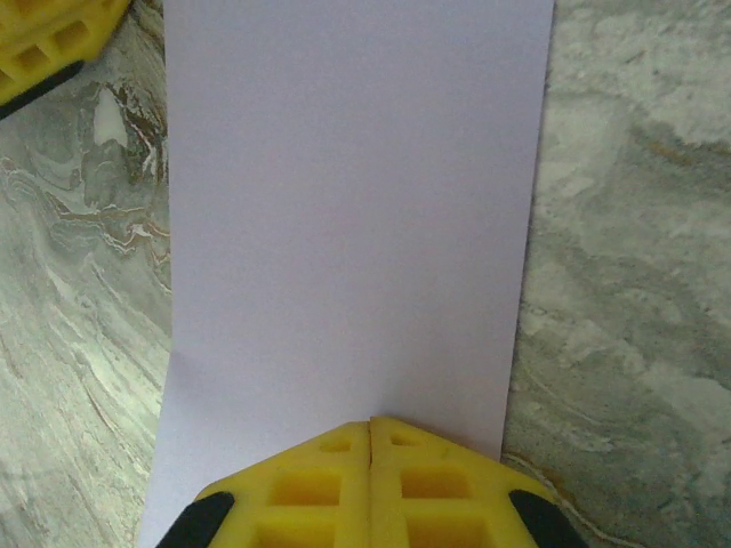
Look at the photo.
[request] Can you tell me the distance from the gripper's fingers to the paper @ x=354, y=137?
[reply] roughly 6 cm
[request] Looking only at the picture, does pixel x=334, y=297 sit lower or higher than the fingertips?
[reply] higher
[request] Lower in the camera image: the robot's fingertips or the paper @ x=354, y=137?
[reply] the robot's fingertips
